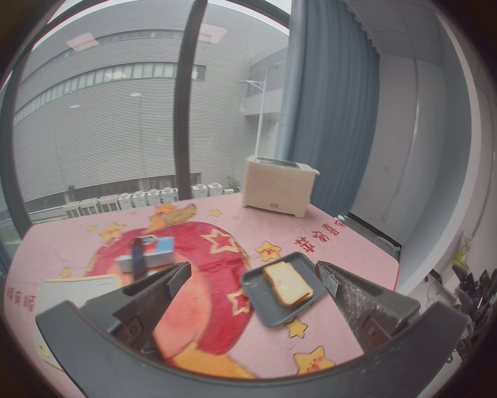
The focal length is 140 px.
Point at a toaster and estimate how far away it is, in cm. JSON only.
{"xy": [277, 185], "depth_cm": 41.8}
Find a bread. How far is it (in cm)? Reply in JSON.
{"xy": [290, 288], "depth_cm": 20.9}
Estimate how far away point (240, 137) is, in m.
0.800
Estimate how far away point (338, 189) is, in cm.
133.3
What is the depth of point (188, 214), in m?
0.393
